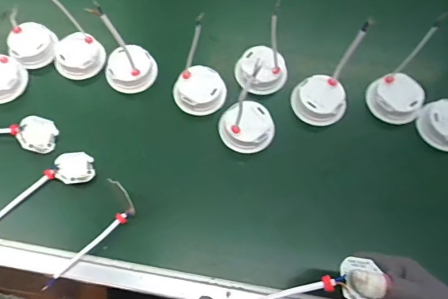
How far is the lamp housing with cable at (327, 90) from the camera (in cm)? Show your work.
Opposite edges: (289, 100), (372, 23)
Real span ≈ 14.3 cm
Apparent span = √((372 − 289)² + (100 − 23)²) = 113 px
Focal length ≈ 390 px
Depth = focal length × real span ÷ apparent span = 390 × 14.3 ÷ 113 = 49.4 cm
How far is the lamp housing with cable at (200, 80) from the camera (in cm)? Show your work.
Opposite edges: (196, 18), (223, 105)
Real span ≈ 11.4 cm
Apparent span = √((223 − 196)² + (105 − 18)²) = 91 px
Depth = focal length × real span ÷ apparent span = 390 × 11.4 ÷ 91 = 48.9 cm
